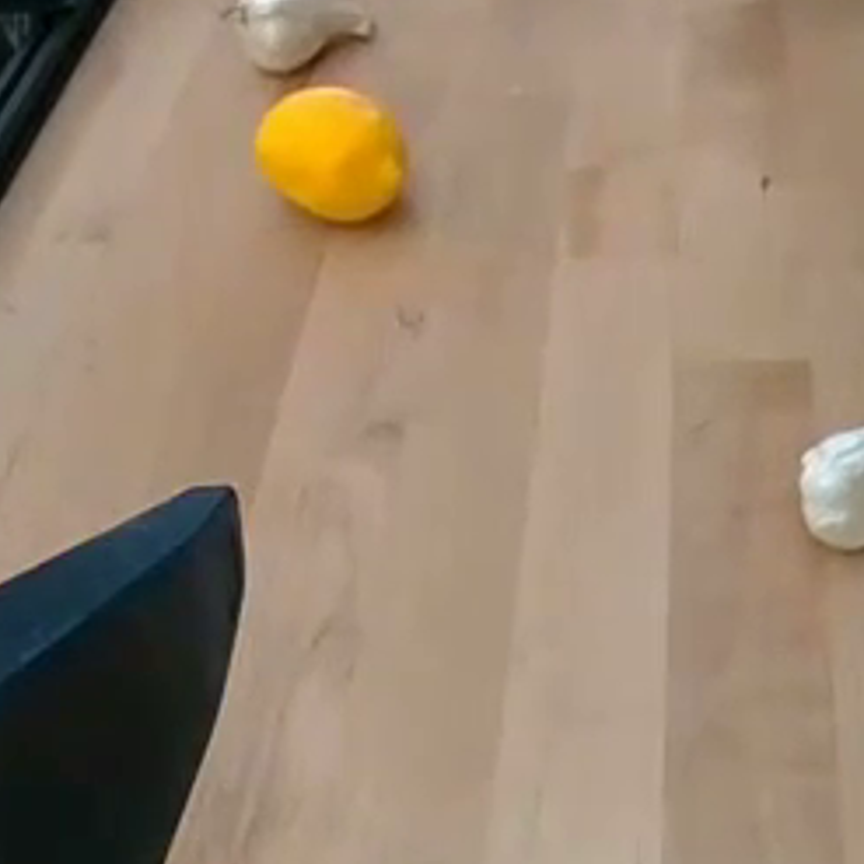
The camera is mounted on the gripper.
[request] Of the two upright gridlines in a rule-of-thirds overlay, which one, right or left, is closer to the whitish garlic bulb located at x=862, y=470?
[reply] Right.
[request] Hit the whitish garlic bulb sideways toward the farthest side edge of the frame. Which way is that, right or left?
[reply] Left.
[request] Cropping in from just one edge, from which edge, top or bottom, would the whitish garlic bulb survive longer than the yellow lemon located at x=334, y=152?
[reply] Top.
